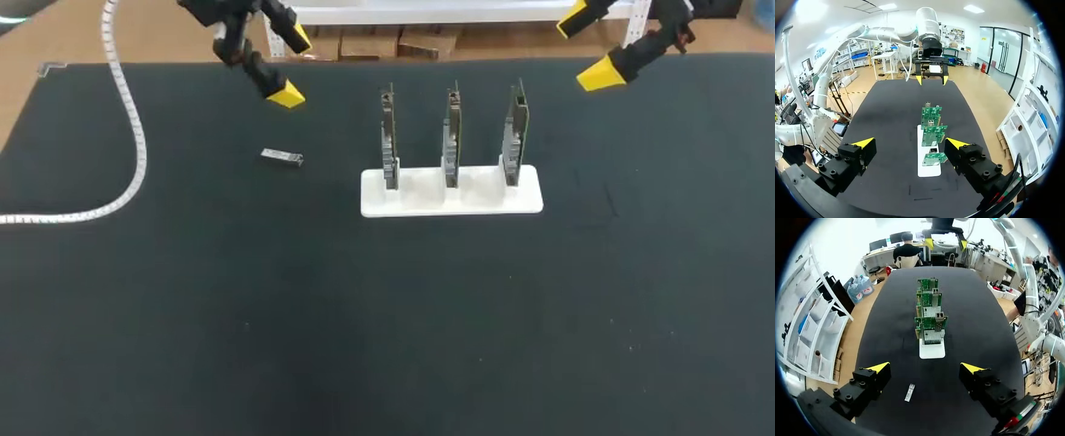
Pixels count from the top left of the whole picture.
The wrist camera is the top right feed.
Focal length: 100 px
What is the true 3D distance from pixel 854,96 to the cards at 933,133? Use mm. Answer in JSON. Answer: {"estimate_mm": 2329}
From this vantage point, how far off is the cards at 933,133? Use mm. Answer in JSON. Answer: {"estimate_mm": 268}
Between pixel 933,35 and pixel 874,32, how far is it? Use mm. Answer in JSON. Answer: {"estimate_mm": 302}
